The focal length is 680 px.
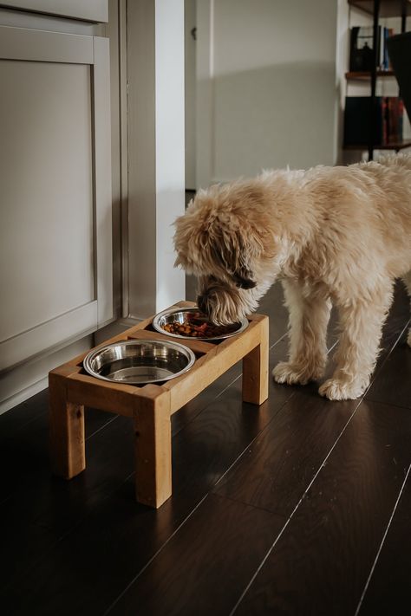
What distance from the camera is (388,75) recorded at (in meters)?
5.36

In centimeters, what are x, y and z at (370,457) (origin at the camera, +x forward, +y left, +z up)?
(191, -46, -42)

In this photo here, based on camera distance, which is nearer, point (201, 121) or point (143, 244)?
point (143, 244)

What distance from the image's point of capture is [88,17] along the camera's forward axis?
2096 millimetres

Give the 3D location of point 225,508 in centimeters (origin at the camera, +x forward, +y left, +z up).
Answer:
(165, -5, -48)

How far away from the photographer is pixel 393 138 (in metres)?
5.48

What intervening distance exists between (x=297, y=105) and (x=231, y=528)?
14.8 feet

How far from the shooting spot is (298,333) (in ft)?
7.93

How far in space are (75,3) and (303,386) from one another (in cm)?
144

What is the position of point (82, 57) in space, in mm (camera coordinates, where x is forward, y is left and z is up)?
(2096, 375, 767)

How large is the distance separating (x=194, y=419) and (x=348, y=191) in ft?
2.76

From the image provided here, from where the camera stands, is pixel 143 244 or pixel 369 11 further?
pixel 369 11

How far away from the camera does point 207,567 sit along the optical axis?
1.43 meters

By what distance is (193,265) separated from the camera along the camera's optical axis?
6.32 ft

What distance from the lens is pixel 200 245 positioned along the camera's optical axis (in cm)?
187

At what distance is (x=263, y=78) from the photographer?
5539mm

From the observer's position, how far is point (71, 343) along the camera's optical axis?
2.28 metres

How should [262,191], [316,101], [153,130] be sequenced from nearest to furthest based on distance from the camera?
[262,191], [153,130], [316,101]

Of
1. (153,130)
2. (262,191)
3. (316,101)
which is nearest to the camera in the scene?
(262,191)

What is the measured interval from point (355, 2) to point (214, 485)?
4.64 meters

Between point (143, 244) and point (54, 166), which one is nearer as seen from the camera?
point (54, 166)

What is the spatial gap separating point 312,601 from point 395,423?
0.90m

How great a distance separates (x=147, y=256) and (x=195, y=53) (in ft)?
13.2
